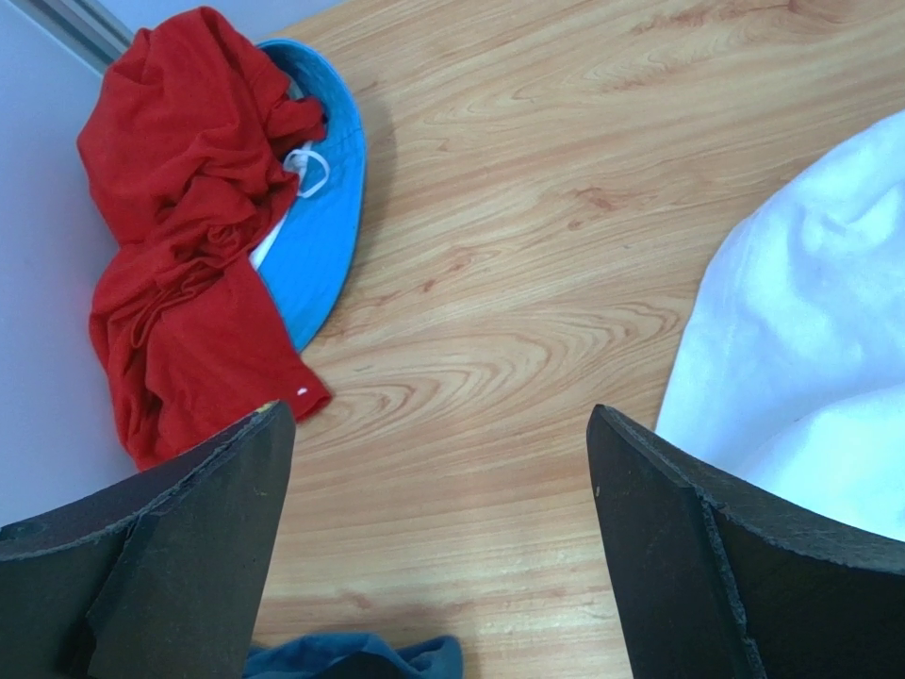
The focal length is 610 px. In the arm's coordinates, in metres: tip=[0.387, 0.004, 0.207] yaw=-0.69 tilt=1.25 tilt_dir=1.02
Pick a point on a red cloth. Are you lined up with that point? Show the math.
Red cloth: at (187, 268)
Where the gripper would land if lowered straight down: (579, 502)
Error right in the image ≈ -0.220 m
Error up in the image ≈ 0.139 m
Image right, in the arm's axes = (cos(yaw), sin(yaw)) = (cos(-0.69), sin(-0.69)) = (0.771, -0.637)
Image up, in the arm's axes = (-sin(yaw), cos(yaw)) = (0.637, 0.771)
Move = error right × image right + error up × image up = -0.220 × (0.771, -0.637) + 0.139 × (0.637, 0.771) = (-0.081, 0.247) m
New position = tip + move = (0.387, 0.004) + (-0.081, 0.247) = (0.306, 0.251) m
Distance to move = √((-0.081)² + 0.247²) = 0.260 m
Lined up (within 0.02 m)? 0.260 ≥ 0.02, so no
